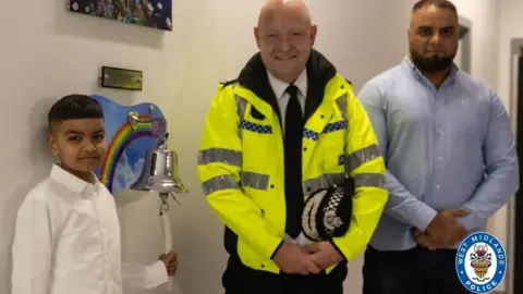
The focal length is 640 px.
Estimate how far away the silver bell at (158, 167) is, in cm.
179.2
